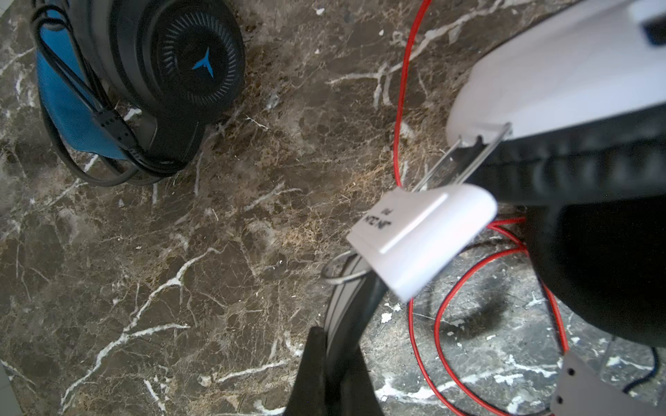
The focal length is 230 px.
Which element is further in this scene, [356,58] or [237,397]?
[237,397]

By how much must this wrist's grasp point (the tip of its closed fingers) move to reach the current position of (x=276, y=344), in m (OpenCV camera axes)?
(-0.051, 0.072, 0.130)

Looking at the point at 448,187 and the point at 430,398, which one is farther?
the point at 430,398

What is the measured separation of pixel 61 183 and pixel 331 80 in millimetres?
335

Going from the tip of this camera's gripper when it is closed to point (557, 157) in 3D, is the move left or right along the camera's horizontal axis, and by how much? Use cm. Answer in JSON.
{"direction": "right", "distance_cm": 6.6}

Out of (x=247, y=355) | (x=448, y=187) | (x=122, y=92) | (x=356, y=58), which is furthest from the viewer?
(x=247, y=355)

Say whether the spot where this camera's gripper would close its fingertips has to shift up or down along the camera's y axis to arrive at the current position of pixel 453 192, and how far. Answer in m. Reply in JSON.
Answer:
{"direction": "up", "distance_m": 0.055}

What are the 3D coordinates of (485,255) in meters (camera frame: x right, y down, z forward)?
(0.121, 0.035, 0.182)

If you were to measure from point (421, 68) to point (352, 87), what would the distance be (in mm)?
56

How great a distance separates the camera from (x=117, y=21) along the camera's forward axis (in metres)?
0.13

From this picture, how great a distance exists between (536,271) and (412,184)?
10.1cm

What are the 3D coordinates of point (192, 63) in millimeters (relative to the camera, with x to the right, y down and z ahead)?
(-94, -92, 159)

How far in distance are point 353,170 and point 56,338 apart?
41.3 centimetres

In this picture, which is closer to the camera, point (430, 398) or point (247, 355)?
point (430, 398)

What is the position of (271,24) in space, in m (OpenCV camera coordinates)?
(-0.053, -0.155, 0.209)

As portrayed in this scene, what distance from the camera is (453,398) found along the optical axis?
19.2cm

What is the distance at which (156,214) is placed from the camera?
24.7 centimetres

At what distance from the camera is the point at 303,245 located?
0.700ft

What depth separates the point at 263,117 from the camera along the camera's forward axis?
0.707 ft

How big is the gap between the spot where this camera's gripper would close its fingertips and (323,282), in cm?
11.7

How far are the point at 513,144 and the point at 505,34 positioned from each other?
16.0 centimetres

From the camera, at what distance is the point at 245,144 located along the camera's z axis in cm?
22.1

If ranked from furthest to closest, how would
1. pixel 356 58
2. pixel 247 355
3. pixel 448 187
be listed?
pixel 247 355, pixel 356 58, pixel 448 187

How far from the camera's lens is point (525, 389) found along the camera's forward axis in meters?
0.18

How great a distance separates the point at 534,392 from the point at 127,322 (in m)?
0.40

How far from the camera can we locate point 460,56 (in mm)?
178

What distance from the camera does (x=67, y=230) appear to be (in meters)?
0.28
